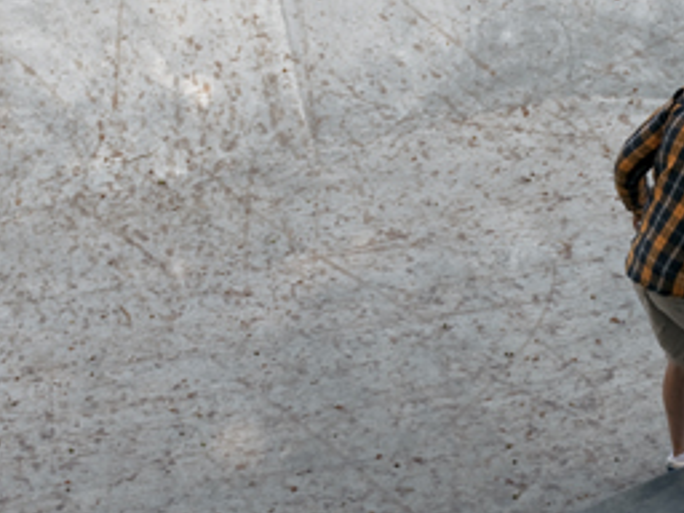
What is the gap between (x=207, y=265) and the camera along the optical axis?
18.6 ft

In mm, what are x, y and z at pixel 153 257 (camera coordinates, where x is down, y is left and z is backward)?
(8, 951, -5746)

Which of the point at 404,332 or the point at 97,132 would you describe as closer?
the point at 404,332

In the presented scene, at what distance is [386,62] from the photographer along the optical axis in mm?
6713

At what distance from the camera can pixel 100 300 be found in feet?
18.1

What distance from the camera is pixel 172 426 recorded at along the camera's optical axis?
4.73 m

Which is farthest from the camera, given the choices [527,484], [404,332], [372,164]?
[372,164]

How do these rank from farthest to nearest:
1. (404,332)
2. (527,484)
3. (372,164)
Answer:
1. (372,164)
2. (404,332)
3. (527,484)

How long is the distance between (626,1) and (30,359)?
414cm

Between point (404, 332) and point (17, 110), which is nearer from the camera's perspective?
point (404, 332)

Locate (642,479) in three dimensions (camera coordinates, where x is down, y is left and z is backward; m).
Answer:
(0.84, -1.13, -4.10)

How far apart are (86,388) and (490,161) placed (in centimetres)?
247

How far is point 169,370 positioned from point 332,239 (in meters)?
1.15

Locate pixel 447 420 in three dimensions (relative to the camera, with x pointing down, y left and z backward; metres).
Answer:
(0.67, -0.43, -4.53)

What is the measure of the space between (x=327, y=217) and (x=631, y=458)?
225cm

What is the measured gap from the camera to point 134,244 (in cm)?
585

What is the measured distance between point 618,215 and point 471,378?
54.2 inches

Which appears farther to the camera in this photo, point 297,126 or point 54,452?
point 297,126

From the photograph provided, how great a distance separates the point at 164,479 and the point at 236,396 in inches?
20.7

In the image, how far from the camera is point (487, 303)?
5134 mm

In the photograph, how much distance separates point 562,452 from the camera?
169 inches

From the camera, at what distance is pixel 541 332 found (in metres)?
4.91

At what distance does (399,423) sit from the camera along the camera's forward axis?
4.55m
